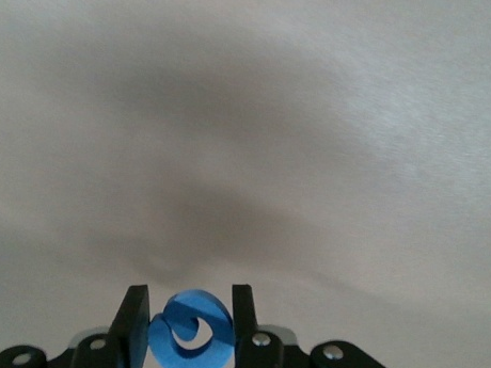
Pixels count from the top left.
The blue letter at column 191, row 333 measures 3.1 cm across.
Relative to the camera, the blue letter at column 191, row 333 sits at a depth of 14.9 cm.
